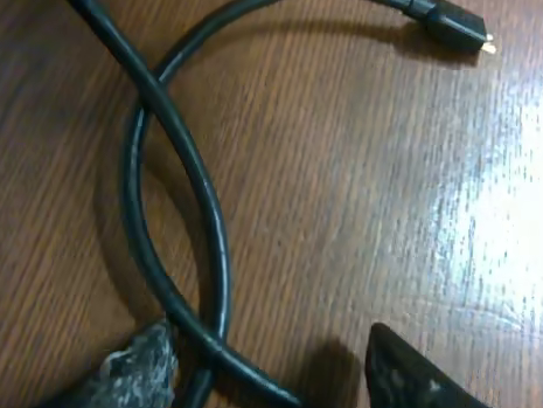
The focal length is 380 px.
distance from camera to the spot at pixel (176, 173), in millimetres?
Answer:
117 millimetres.
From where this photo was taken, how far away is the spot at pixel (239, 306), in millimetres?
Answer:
Looks like 106 millimetres.
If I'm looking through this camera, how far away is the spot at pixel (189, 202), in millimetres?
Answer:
114 millimetres.
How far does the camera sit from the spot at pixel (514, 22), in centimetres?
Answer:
The spot at pixel (514, 22) sits about 14.3 centimetres away.
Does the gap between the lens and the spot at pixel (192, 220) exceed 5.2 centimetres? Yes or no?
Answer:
Yes
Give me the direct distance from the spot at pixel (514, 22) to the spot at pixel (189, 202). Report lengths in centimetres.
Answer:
Just about 13.9 centimetres.
